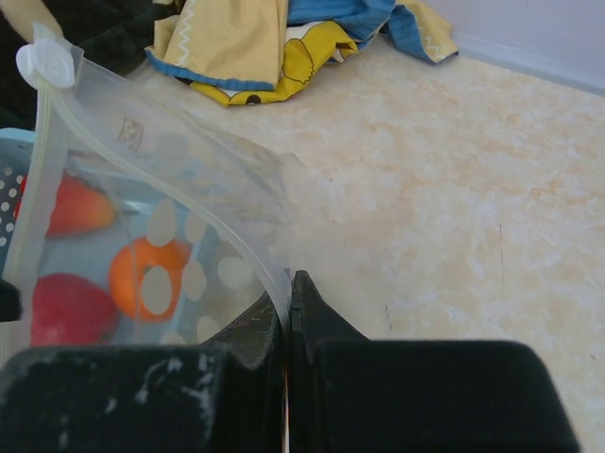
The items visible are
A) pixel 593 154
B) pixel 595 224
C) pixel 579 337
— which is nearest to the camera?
pixel 579 337

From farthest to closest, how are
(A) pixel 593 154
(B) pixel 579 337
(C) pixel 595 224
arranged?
(A) pixel 593 154, (C) pixel 595 224, (B) pixel 579 337

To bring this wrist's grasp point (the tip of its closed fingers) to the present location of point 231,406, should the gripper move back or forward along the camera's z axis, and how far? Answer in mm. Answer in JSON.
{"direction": "back", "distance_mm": 115}

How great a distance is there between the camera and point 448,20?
49.7cm

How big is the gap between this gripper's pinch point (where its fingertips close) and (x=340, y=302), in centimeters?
22.3

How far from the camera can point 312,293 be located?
11.7 cm

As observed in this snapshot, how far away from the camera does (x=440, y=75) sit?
1.568 ft

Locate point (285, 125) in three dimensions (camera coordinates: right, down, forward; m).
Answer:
(-0.021, -0.124, 0.437)

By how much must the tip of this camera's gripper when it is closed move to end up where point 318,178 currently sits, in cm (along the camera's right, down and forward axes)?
(2.1, -7.7, 26.3)

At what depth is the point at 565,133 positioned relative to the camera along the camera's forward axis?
45.3 cm

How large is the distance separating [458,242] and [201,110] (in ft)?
1.078

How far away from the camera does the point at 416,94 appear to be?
464mm

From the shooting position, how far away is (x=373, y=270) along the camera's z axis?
37.6cm

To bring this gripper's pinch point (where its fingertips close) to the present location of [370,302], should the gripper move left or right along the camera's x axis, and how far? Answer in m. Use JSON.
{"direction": "right", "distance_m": 0.070}

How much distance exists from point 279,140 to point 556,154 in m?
0.332

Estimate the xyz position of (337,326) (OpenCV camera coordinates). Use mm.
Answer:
(8, 24, 91)

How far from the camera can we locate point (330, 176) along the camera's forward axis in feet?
1.361

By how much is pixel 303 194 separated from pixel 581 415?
1.096 feet

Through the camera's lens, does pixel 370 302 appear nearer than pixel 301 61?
Yes

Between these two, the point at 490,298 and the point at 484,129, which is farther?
the point at 484,129

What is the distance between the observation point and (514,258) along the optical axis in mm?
388

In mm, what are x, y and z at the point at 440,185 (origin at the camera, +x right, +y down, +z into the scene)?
(155, -50, 417)

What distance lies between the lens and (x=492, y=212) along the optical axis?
40.7 cm

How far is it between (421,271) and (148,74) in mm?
399

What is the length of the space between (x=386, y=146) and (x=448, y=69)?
6.16 inches

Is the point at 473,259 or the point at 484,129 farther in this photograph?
the point at 484,129

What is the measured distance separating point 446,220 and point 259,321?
1.153ft
